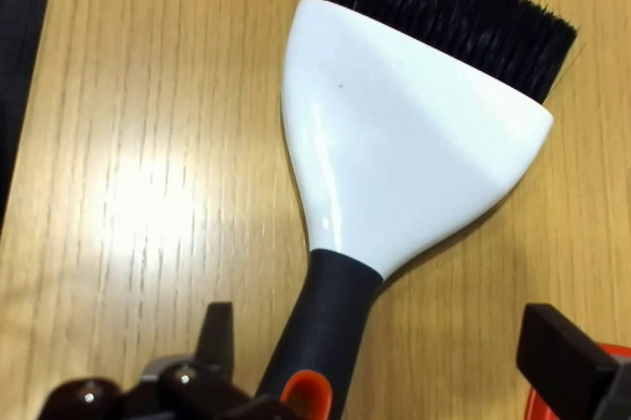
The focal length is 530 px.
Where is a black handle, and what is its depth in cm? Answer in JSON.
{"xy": [320, 337], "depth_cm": 23.1}
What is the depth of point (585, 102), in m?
0.321
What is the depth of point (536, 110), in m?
0.286
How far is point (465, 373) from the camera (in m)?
0.267
